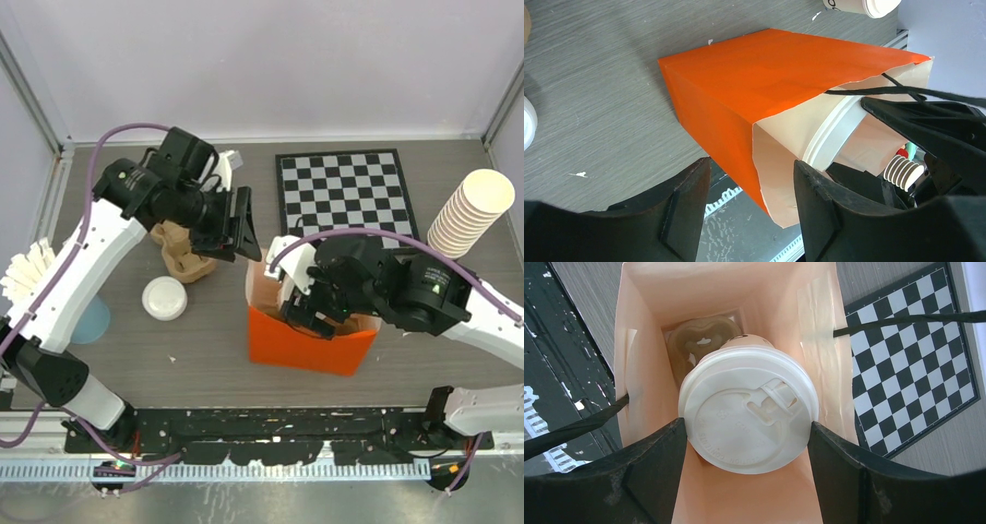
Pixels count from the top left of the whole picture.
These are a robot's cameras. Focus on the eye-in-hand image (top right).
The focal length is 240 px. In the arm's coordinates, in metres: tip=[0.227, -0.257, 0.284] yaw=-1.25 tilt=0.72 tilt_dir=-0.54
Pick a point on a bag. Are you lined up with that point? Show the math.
Bag: at (753, 71)
Where the gripper would land, going straight down: (654, 83)
Gap right in the image ≈ 0.075 m
Gap up in the image ≈ 0.032 m
Image right, in the arm's axes = (cos(yaw), sin(yaw)) = (cos(-1.25), sin(-1.25)) = (0.315, -0.949)
Image up, in the arm's axes = (-sin(yaw), cos(yaw)) = (0.949, 0.315)
Move = gap right × image right + gap up × image up = 0.075 × (0.315, -0.949) + 0.032 × (0.949, 0.315) = (0.054, -0.061) m
Target = tip + move = (0.227, -0.257) + (0.054, -0.061) = (0.281, -0.318) m
Distance to move = √(0.054² + (-0.061)²) = 0.081 m
Lined up (within 0.02 m)? 0.081 ≥ 0.02, so no
